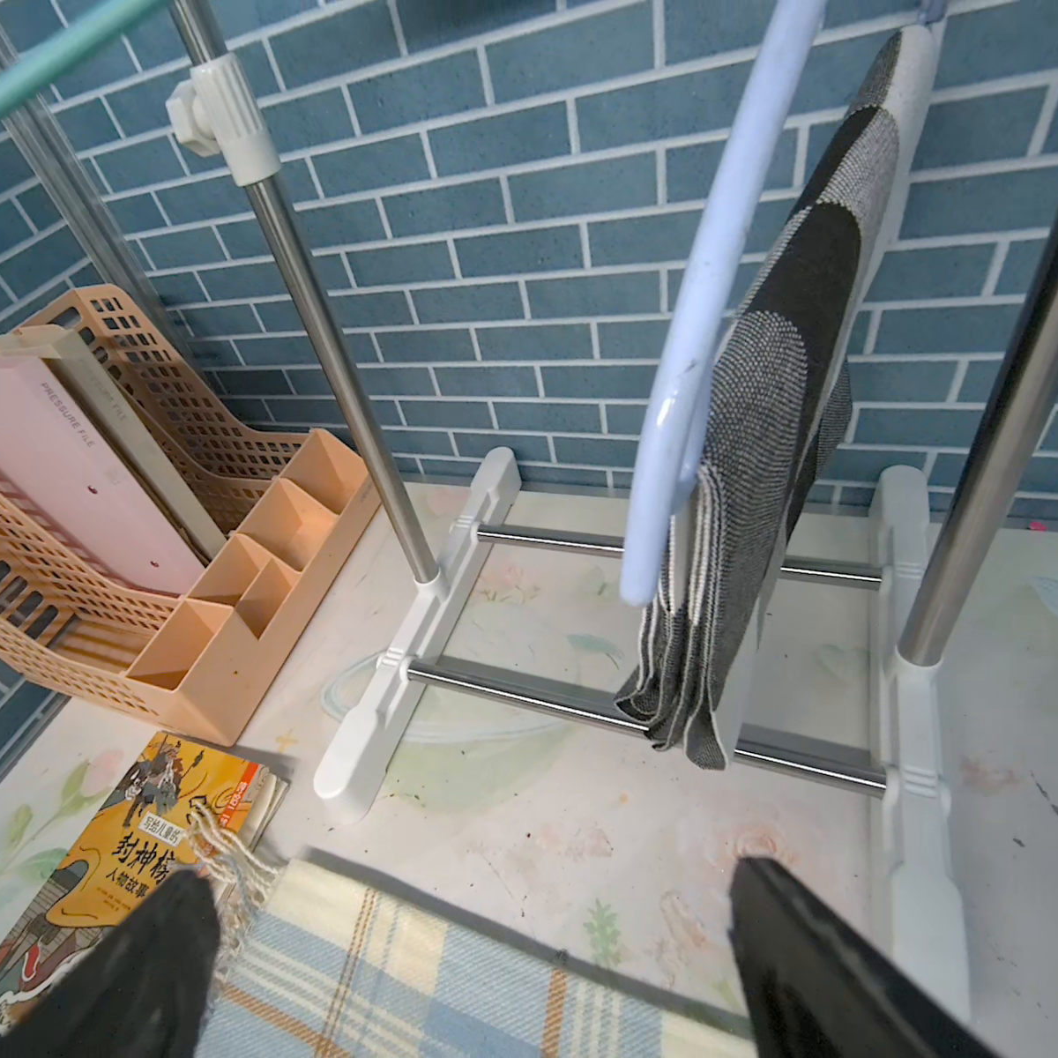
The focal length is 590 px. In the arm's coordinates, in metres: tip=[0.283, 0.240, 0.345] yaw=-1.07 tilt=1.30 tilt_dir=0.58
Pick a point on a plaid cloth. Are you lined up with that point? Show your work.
Plaid cloth: pixel (357, 975)
Spot straight below the gripper: below the picture
Error right in the picture ≈ -0.153 m
Error up in the picture ≈ 0.070 m
Picture right, in the arm's axes = (cos(yaw), sin(yaw)) = (cos(-1.07), sin(-1.07)) = (0.480, -0.877)
Picture up, in the arm's axes = (-sin(yaw), cos(yaw)) = (0.877, 0.480)
Move = error right × picture right + error up × picture up = -0.153 × (0.480, -0.877) + 0.070 × (0.877, 0.480) = (-0.012, 0.168) m
Target = tip + move = (0.283, 0.240) + (-0.012, 0.168) = (0.271, 0.408) m
Length of the move = √((-0.012)² + 0.168²) = 0.168 m
Lined up (within 0.02 m)? 0.168 ≥ 0.02, so no
